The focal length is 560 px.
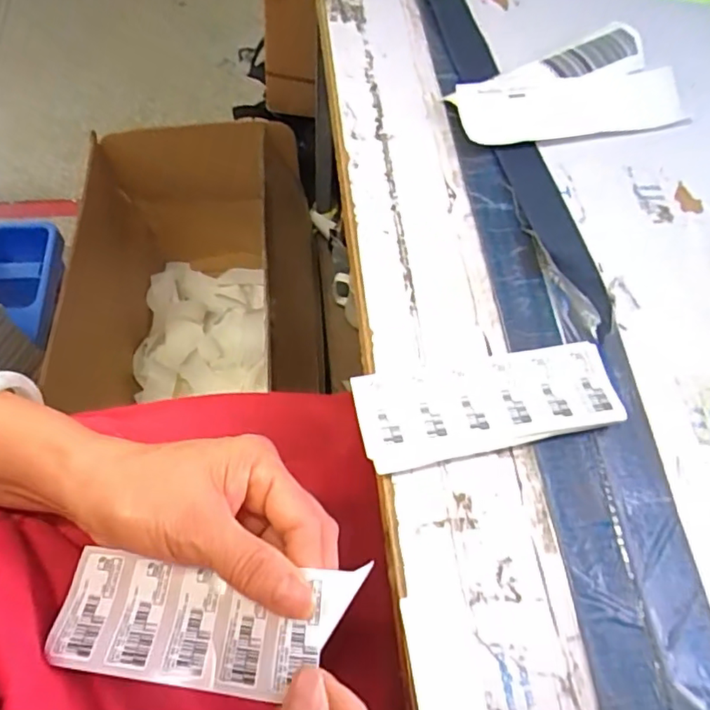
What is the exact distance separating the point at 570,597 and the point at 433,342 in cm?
16.5

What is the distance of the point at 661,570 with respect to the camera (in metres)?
0.306

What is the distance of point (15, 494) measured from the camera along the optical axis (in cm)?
26.8

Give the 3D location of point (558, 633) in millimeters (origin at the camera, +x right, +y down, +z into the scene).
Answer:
(106, 145, 290)

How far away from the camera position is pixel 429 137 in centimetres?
45.0

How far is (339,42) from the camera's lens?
51.4 cm

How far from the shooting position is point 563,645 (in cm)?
28.7

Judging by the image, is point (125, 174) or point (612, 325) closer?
point (612, 325)

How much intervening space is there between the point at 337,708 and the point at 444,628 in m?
0.088

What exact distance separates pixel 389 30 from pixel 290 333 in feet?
2.570

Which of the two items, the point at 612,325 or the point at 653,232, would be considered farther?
the point at 653,232

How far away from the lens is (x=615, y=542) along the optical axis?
31.1 cm

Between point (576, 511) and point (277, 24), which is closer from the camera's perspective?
point (576, 511)

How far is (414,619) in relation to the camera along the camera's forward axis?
0.287 metres

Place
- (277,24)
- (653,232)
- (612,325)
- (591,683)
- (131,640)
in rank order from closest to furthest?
(131,640)
(591,683)
(612,325)
(653,232)
(277,24)

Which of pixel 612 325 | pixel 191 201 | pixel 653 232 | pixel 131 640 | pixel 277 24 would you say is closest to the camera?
pixel 131 640

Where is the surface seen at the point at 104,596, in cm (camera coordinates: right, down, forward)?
(-11.7, 11.3, 26.0)

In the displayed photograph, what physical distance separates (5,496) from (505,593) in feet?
0.845

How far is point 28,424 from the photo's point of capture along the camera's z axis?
26.2 cm

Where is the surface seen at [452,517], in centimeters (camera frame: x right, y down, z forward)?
(5.5, 9.1, 31.4)

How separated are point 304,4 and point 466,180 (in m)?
0.592

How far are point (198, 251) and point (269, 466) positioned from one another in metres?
1.023

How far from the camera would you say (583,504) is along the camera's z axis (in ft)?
1.051
